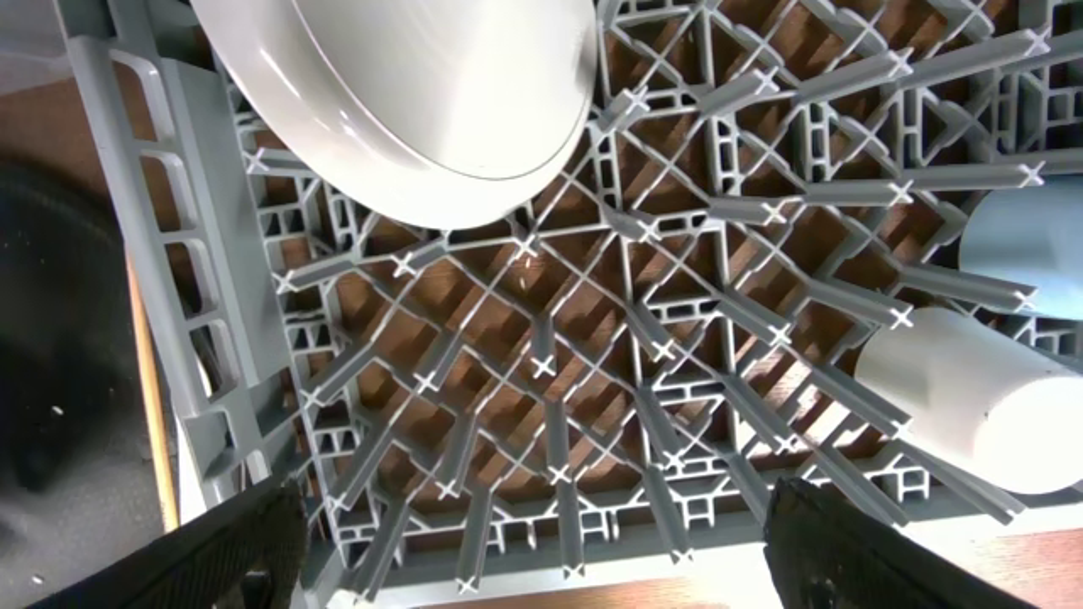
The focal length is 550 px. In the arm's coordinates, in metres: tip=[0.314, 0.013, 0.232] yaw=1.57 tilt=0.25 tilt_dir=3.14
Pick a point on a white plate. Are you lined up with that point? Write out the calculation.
White plate: at (406, 102)
Spot straight below the gripper: (539, 288)
Gap right in the picture ≈ -0.043 m
Gap up in the picture ≈ 0.083 m
Picture right, in the arm's axes = (cos(yaw), sin(yaw)) = (cos(1.57), sin(1.57)) = (0.001, 1.000)
Picture up, in the arm's axes = (-sin(yaw), cos(yaw)) = (-1.000, 0.001)
Move = gap right × picture right + gap up × picture up = -0.043 × (0.001, 1.000) + 0.083 × (-1.000, 0.001) = (-0.083, -0.043) m
New position = tip + move = (0.314, 0.013) + (-0.083, -0.043) = (0.231, -0.030) m
Length of the move = √((-0.083)² + (-0.043)²) = 0.093 m
Lined up (within 0.02 m)? 0.093 ≥ 0.02, so no
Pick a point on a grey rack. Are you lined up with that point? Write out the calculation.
Grey rack: at (559, 406)
Spot straight below the gripper: (539, 288)
Gap right in the picture ≈ 0.012 m
Gap up in the picture ≈ -0.068 m
Picture right, in the arm's axes = (cos(yaw), sin(yaw)) = (cos(1.57), sin(1.57)) = (0.001, 1.000)
Picture up, in the arm's axes = (-sin(yaw), cos(yaw)) = (-1.000, 0.001)
Move = gap right × picture right + gap up × picture up = 0.012 × (0.001, 1.000) + (-0.068) × (-1.000, 0.001) = (0.068, 0.012) m
New position = tip + move = (0.314, 0.013) + (0.068, 0.012) = (0.382, 0.025) m
Length of the move = √(0.068² + 0.012²) = 0.069 m
Lined up (within 0.02 m)? 0.069 ≥ 0.02, so no
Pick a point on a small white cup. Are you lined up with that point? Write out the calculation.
Small white cup: at (972, 406)
Spot straight below the gripper: (539, 288)
Gap right in the picture ≈ 0.194 m
Gap up in the picture ≈ -0.038 m
Picture right, in the arm's axes = (cos(yaw), sin(yaw)) = (cos(1.57), sin(1.57)) = (0.001, 1.000)
Picture up, in the arm's axes = (-sin(yaw), cos(yaw)) = (-1.000, 0.001)
Move = gap right × picture right + gap up × picture up = 0.194 × (0.001, 1.000) + (-0.038) × (-1.000, 0.001) = (0.038, 0.194) m
New position = tip + move = (0.314, 0.013) + (0.038, 0.194) = (0.352, 0.207) m
Length of the move = √(0.038² + 0.194²) = 0.198 m
Lined up (within 0.02 m)? 0.198 ≥ 0.02, so no
